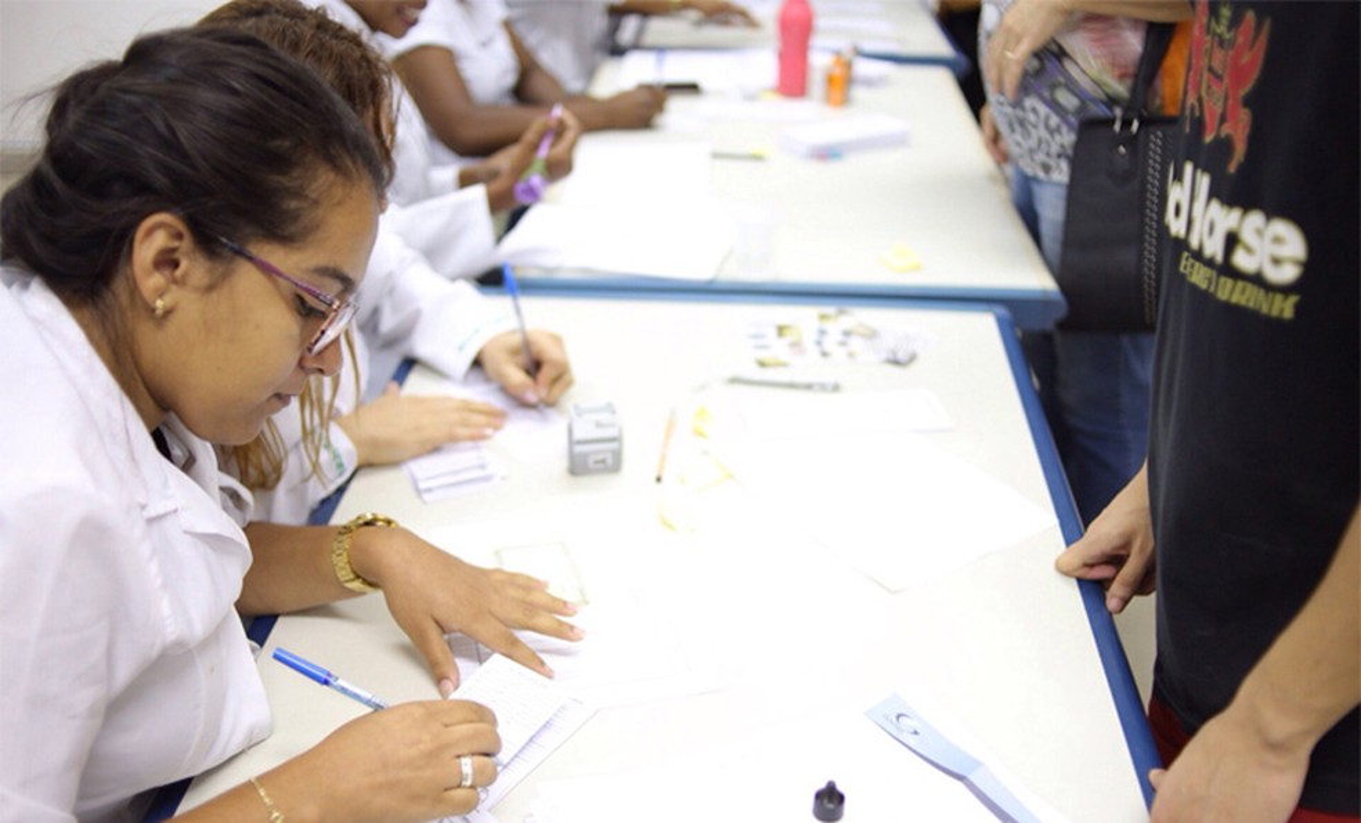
Tell me the distance between the camera and the blue ballpoint pen at (519, 320).
Options: 2.76 m | 1.78 m
1.78 m
Teleop here, how wide is the blue ballpoint pen at (519, 320) so I can set the jaws?
0.01 m
How long does the blue ballpoint pen at (519, 320) measure from end to end?
Options: 0.27 m | 0.15 m
0.15 m
